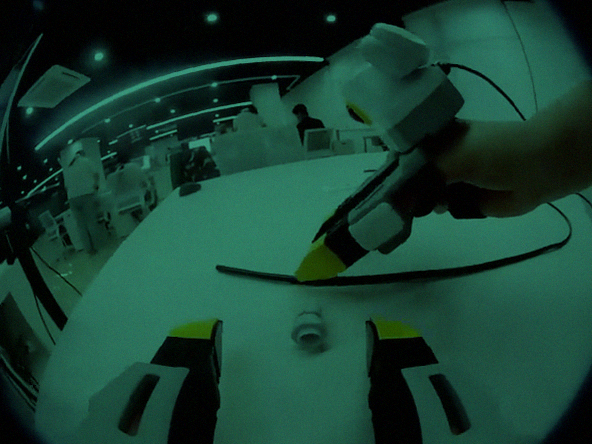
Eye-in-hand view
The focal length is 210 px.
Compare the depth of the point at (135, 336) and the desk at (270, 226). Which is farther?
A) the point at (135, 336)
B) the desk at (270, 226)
B
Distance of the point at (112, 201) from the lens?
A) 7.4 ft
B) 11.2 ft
A
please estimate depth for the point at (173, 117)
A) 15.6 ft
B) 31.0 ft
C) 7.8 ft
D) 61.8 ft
A
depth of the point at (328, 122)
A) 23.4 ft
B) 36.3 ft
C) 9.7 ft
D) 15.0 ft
D
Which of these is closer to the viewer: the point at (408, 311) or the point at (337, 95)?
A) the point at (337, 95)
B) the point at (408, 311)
B
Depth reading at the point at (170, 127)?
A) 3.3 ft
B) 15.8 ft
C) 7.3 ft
B
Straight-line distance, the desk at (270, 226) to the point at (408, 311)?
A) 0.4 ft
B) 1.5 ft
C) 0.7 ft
C
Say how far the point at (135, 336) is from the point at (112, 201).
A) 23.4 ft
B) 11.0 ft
B
